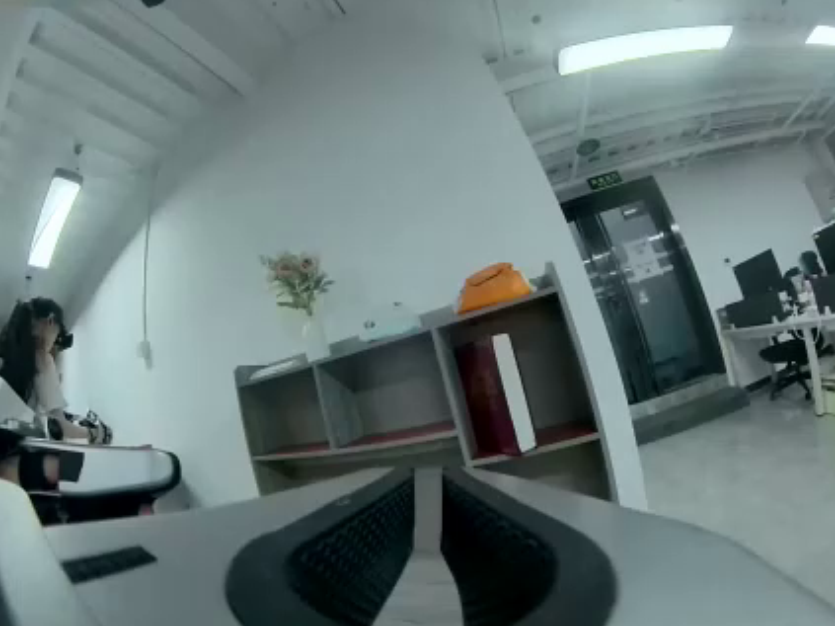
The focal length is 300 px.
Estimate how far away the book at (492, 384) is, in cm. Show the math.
Real size ≈ 21.8 cm
Edge pixels: (482, 339), (508, 453)
Size in pixels = sqrt((508 - 482)^2 + (453 - 339)^2) = 117 px
Depth = focal length * real size / size in pixels = 300 * 21.8 / 117 = 55.9 cm
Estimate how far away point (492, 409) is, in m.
0.549
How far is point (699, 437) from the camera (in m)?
2.117
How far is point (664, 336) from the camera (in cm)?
289.9
